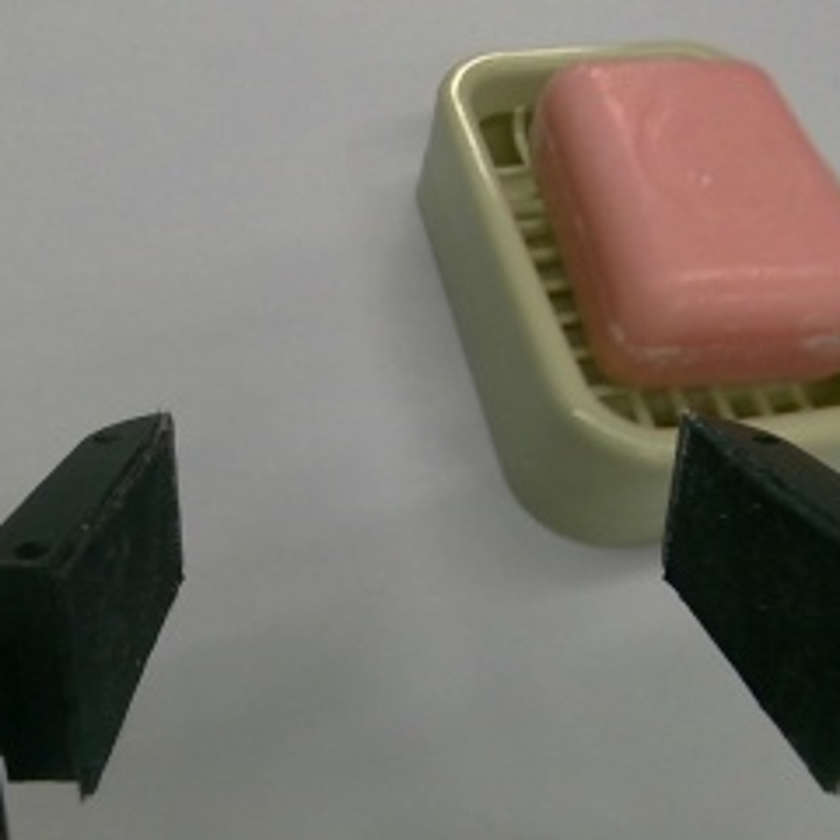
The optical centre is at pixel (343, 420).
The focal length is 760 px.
Give three numbers, x, y, z, in meters: the position of the pink soap bar relative to the camera, with axes x right, y down, z forward.
Answer: (0.071, -0.028, 0.140)
